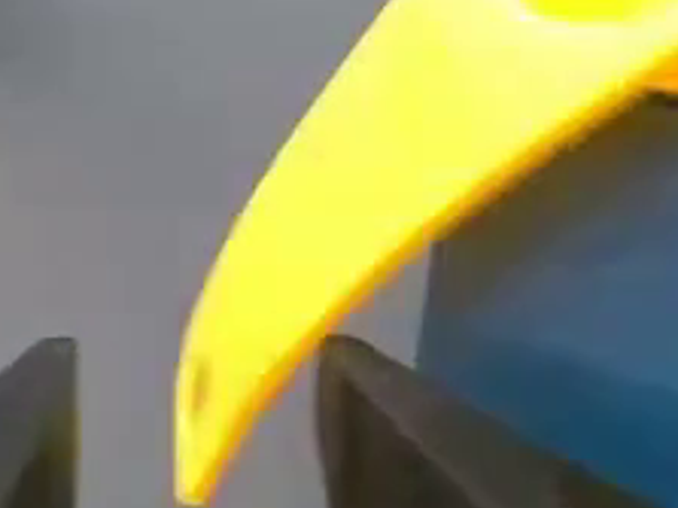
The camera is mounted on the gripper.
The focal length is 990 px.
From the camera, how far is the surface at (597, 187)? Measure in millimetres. 112 millimetres.
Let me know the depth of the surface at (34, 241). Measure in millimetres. 382 millimetres.
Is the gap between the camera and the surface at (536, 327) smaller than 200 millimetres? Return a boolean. True
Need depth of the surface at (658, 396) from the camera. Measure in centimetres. 10.5 centimetres.
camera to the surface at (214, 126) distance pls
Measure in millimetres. 302 millimetres.
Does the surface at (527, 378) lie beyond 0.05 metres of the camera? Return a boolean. True
